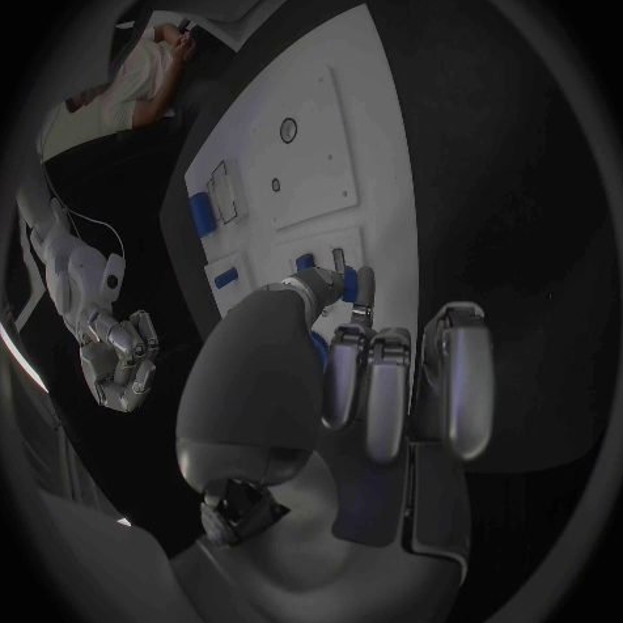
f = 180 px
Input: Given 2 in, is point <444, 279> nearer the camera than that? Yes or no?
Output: No.
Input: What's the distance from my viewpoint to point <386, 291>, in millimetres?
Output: The camera is 173 mm from point <386, 291>.
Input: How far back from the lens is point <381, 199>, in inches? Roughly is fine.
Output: Approximately 6 in.
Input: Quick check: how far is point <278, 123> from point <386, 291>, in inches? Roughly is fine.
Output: About 7 in, straight-line.
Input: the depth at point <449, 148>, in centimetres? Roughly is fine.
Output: It's about 10 cm away.
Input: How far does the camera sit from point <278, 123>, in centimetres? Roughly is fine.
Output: Point <278, 123> sits about 15 cm away.
